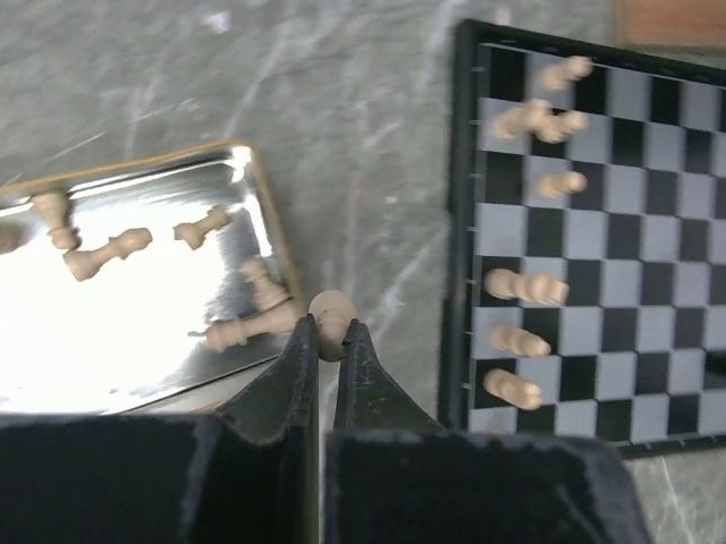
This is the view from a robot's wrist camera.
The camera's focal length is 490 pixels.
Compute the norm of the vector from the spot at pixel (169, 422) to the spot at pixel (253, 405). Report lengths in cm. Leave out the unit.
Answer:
5.0
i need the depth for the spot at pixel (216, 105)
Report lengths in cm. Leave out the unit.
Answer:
26.3
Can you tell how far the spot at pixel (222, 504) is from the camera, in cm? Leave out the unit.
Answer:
3.8
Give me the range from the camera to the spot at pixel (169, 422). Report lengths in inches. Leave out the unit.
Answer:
1.3
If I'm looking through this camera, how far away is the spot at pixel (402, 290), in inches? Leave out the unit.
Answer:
11.8
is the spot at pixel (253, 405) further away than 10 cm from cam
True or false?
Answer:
False
